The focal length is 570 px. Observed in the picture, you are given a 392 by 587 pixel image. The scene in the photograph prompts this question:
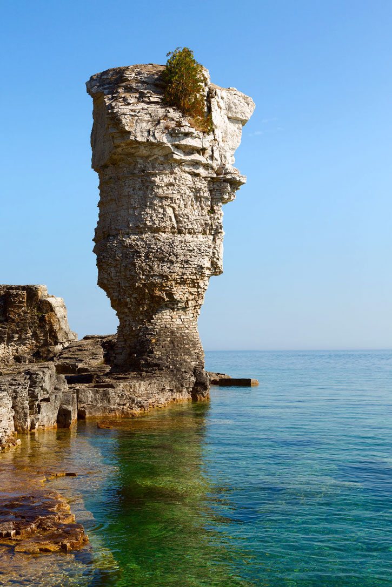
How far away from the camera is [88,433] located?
10.8 m

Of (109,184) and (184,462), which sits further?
(109,184)

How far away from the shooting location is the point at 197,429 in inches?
452

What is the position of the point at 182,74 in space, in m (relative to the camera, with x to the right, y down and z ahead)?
(-0.39, -6.27, 16.28)

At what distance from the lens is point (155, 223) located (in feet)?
51.9

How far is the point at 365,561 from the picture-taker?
500 centimetres

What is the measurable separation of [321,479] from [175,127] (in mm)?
11155

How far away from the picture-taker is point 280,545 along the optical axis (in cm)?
533

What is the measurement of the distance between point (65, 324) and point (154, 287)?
675 centimetres

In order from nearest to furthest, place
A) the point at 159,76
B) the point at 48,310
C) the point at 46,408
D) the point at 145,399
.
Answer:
the point at 46,408 < the point at 145,399 < the point at 159,76 < the point at 48,310

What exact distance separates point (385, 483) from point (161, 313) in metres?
9.32

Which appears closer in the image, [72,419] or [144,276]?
[72,419]

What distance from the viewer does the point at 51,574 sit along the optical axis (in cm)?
432

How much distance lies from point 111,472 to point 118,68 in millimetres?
12774

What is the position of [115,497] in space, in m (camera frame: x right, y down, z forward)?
(-0.94, 2.40, 6.68)

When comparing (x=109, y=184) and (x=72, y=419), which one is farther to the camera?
(x=109, y=184)

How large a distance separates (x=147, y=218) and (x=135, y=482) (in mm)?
9553

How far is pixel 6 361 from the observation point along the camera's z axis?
19844mm

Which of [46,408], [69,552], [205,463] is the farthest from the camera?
[46,408]

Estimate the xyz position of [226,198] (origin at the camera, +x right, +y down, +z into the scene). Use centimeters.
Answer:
(94, -288, 1730)

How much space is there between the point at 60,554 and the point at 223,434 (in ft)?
21.7

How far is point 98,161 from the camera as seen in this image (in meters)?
17.0

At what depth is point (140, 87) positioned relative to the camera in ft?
53.5
